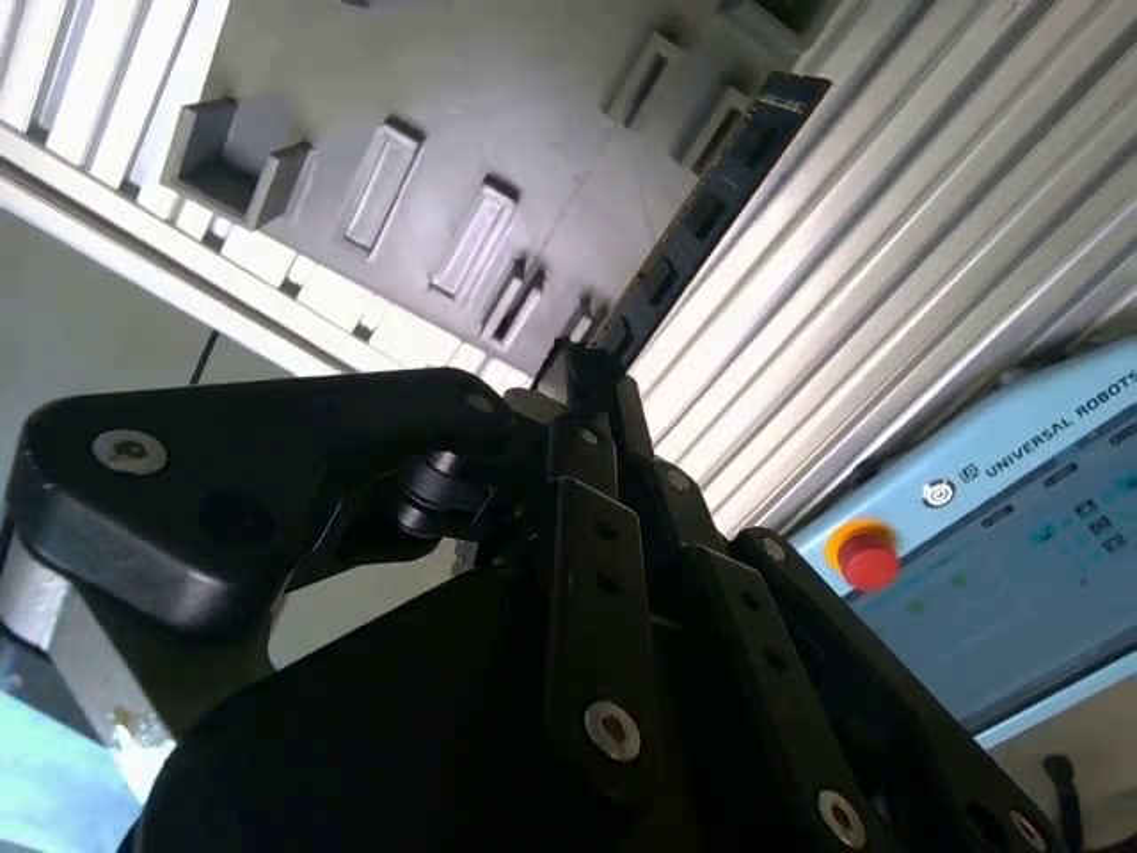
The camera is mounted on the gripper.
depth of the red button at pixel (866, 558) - 356 mm.
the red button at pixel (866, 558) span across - 27 mm.
